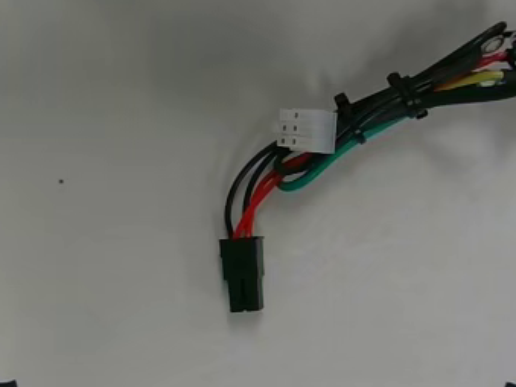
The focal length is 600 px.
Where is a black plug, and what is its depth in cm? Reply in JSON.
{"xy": [241, 265], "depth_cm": 21.1}
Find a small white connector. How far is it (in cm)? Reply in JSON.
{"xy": [299, 130], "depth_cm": 19.4}
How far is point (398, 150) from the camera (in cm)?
22.7
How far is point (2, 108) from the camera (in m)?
0.23
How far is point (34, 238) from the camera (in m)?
0.22
